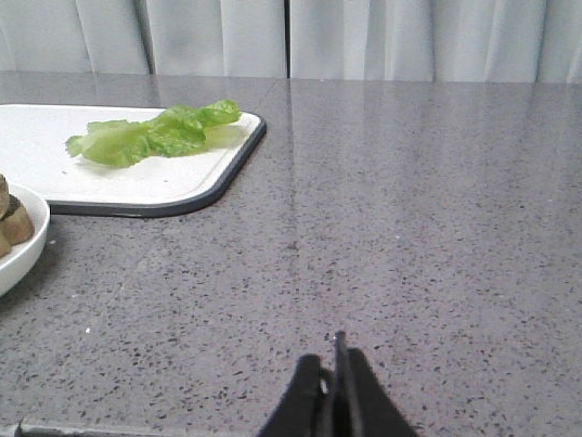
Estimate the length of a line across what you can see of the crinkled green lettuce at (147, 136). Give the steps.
Physical size ≈ 14.0 cm
Edges: (68, 152), (237, 119)
Apparent size = √((237 - 68)² + (152 - 119)²) = 172 px
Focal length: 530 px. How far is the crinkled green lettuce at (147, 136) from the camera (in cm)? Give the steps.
Depth = focal length · physical size / apparent size = 530 · 14.0 / 172 = 43.1 cm
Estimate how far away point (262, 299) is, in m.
0.27
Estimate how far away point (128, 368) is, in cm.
22.7
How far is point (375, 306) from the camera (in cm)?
26.6
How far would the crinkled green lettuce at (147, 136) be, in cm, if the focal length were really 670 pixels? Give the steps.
Depth = focal length · physical size / apparent size = 670 · 14.0 / 172 = 54.5 cm
